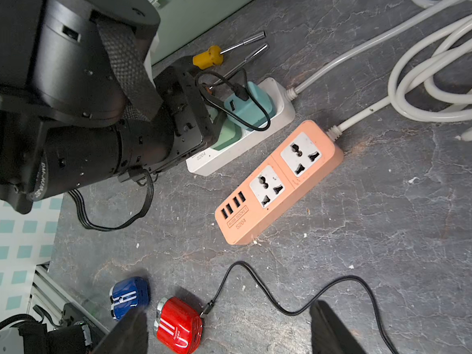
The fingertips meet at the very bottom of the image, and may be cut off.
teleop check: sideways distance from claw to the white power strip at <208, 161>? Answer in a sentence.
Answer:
To line the gripper up with the white power strip at <208, 161>, it needs to move 1.0 inches to the left.
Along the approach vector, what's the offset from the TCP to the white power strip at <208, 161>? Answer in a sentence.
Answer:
Only counting the approach direction, the white power strip at <208, 161> is forward of the fingertip plane by 10.6 inches.
